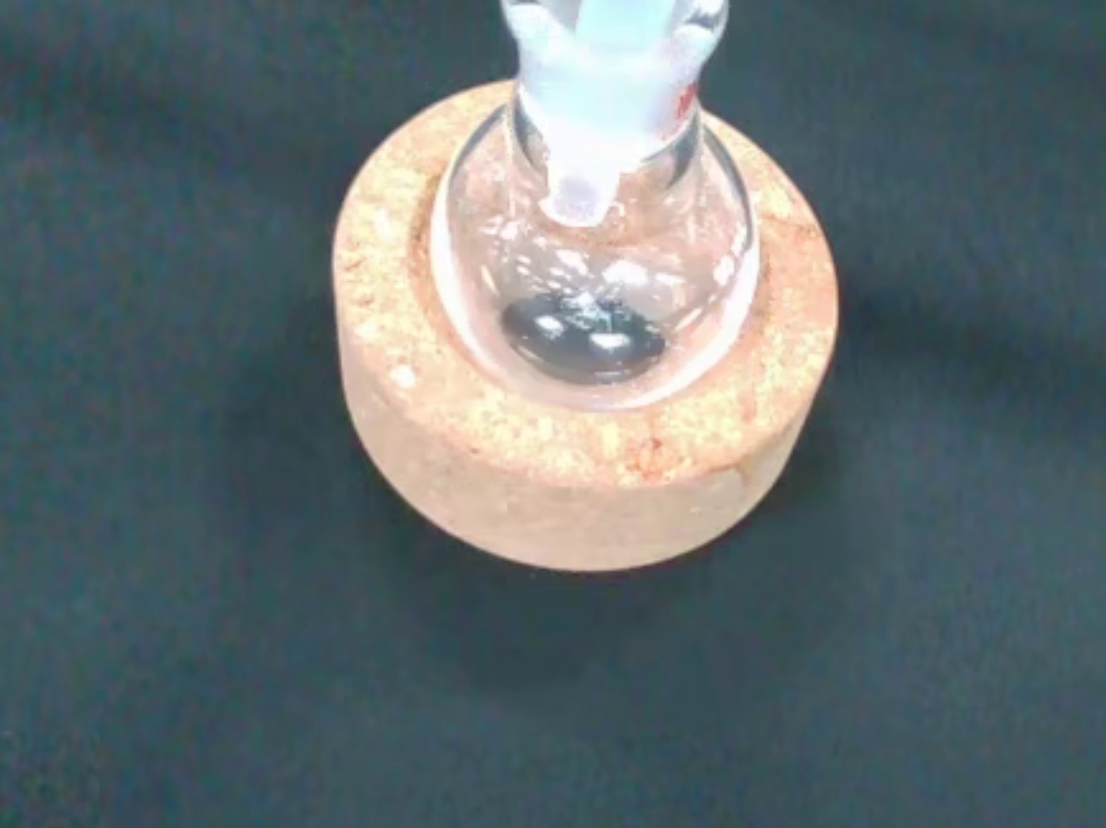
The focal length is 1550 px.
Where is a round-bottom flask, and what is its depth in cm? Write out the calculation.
Pixel: (595, 296)
Opposite edges: (474, 135), (750, 207)
Size in the image = √((750 - 474)² + (207 - 135)²) = 285 px
Physical size ≈ 4.2 cm
Depth = focal length × physical size / size in the image = 1550 × 4.2 / 285 = 22.8 cm
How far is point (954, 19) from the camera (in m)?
0.328
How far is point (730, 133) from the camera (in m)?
0.260
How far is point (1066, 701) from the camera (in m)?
0.258
